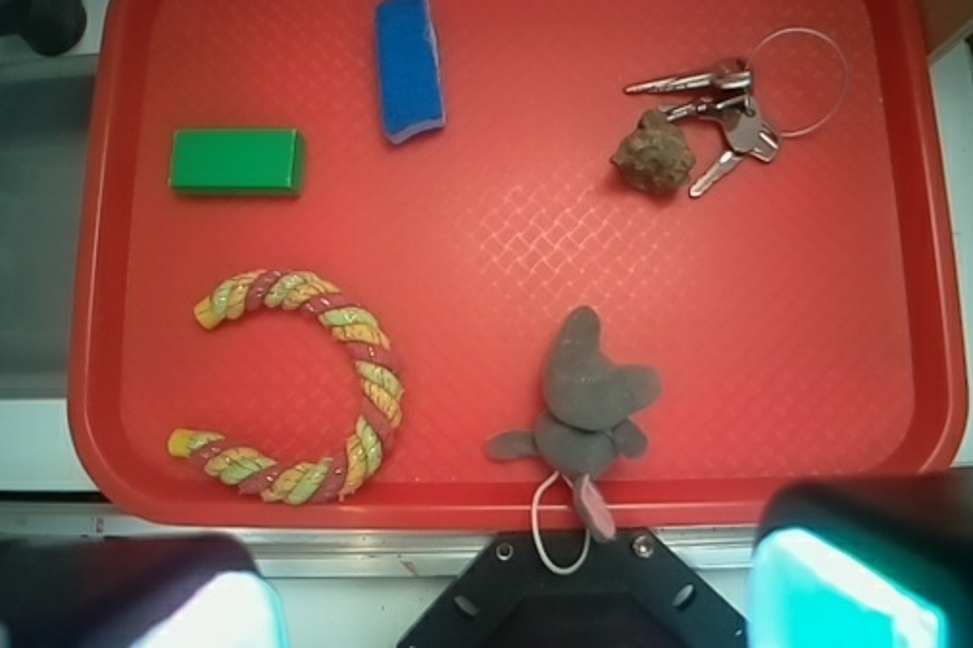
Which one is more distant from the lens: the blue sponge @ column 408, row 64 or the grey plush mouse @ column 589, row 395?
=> blue sponge
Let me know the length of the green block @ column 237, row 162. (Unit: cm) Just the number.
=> 6.3
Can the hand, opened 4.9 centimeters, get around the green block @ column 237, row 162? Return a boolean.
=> true
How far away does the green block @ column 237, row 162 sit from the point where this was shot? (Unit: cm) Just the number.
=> 28.8
